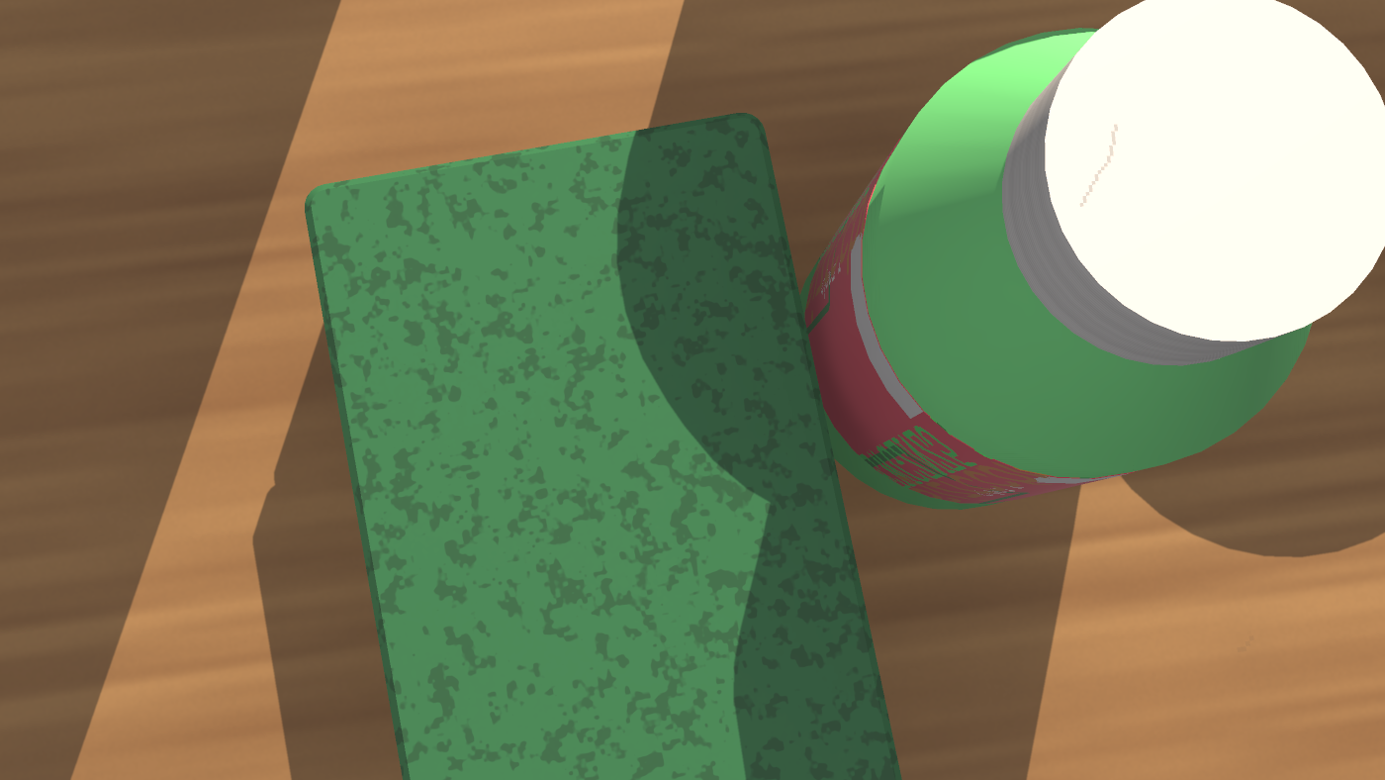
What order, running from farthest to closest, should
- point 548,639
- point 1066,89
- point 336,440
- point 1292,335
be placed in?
point 336,440 > point 548,639 > point 1292,335 > point 1066,89

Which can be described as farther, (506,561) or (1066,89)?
(506,561)

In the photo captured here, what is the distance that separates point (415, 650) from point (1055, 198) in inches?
3.74

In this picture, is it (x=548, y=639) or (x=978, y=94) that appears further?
(x=548, y=639)

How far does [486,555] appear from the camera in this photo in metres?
0.18

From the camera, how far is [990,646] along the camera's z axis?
0.713 ft

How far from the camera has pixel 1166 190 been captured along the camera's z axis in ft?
0.41

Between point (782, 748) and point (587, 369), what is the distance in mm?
51

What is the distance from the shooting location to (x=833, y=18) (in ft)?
0.75

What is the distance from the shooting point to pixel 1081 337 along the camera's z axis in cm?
13.7

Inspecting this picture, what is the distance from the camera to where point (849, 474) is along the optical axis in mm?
219

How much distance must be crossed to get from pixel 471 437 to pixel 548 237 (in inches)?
1.03

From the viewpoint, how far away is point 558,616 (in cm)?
18.2

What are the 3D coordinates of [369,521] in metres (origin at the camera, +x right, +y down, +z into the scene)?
(-0.038, 0.016, 0.182)

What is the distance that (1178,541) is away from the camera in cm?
22.1

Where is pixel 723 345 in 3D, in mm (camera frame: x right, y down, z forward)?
(4, -5, 188)

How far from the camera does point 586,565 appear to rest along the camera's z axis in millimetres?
183

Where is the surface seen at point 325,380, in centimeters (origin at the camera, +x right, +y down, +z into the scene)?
(-5.2, -0.1, 21.6)

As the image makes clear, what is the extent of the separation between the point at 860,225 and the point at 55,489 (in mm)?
119

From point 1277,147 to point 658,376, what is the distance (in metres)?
0.08

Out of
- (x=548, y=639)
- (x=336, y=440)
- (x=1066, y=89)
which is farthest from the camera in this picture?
(x=336, y=440)

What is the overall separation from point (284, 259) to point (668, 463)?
0.228ft

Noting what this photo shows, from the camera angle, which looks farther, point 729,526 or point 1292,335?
point 729,526
